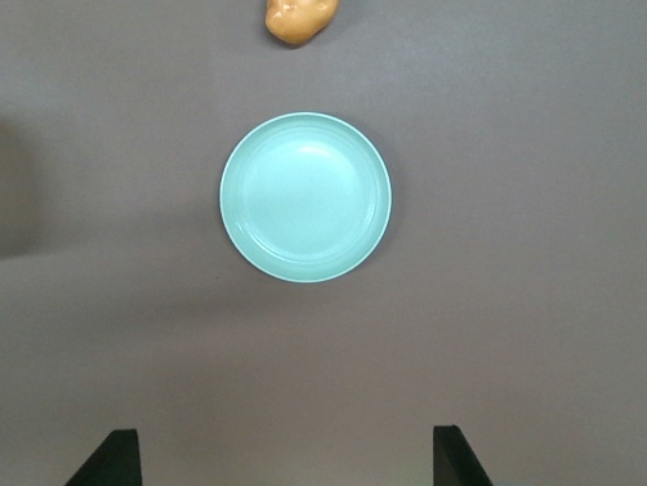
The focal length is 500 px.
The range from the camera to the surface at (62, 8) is 54.4 cm.
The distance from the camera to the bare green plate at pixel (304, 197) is 58.7 cm.
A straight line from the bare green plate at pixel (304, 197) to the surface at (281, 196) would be 2.7 cm long.
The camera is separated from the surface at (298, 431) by 66.3 cm.
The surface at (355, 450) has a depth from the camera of 67.0 cm.
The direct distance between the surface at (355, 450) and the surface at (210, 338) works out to 24.9 cm.
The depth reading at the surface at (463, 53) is 56.1 cm.
